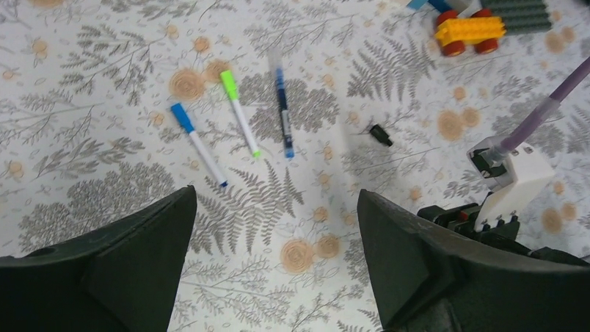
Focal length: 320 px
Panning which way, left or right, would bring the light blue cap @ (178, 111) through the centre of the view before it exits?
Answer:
left
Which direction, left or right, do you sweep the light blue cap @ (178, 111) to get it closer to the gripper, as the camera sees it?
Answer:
right
